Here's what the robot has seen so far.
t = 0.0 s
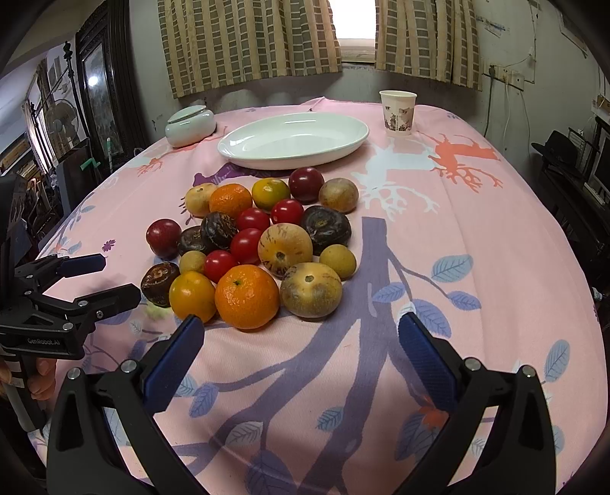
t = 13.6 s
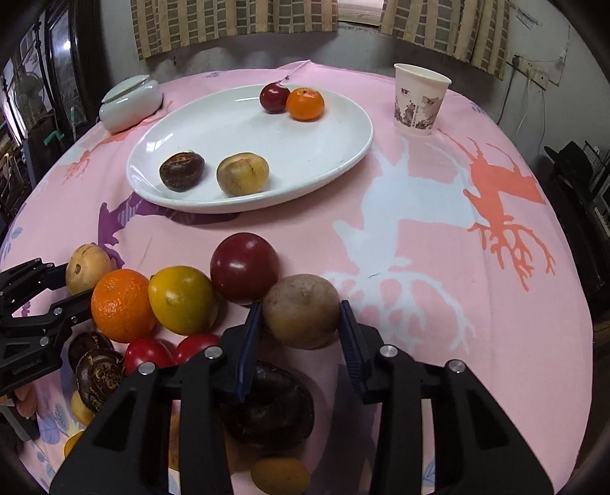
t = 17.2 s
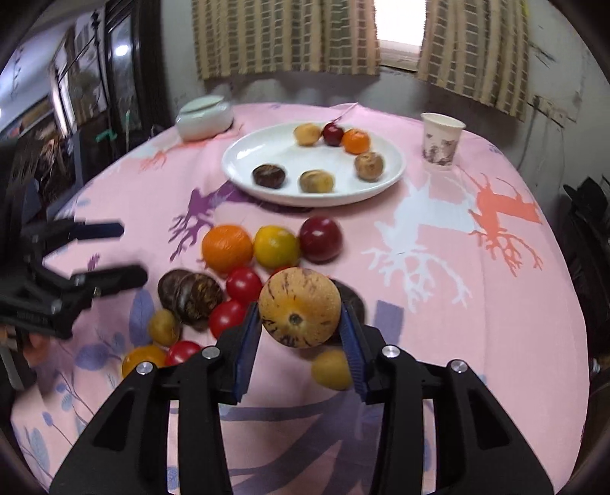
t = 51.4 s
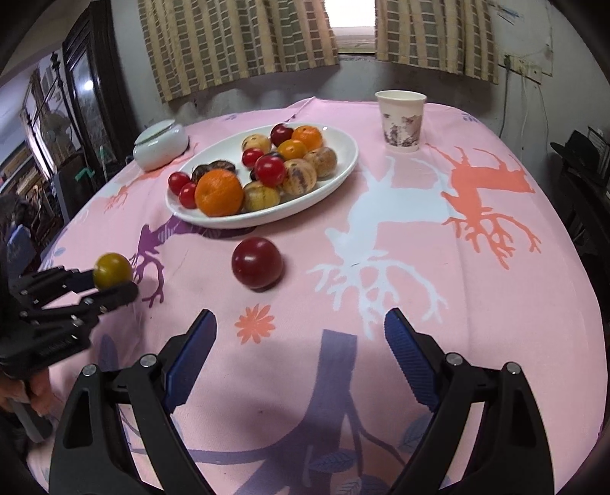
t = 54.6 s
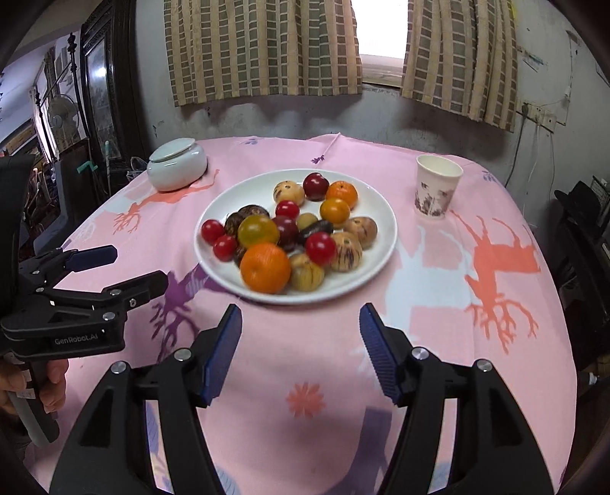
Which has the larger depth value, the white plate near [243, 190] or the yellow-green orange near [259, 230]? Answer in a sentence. The white plate sits farther back.
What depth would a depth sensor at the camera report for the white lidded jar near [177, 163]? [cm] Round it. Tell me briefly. Approximately 40 centimetres.
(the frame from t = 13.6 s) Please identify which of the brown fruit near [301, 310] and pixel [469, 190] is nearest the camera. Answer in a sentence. It's the brown fruit near [301, 310].
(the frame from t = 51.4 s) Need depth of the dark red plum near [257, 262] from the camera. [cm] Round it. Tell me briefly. 17 centimetres or so.
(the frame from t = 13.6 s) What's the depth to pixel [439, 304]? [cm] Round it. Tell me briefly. Around 13 centimetres.
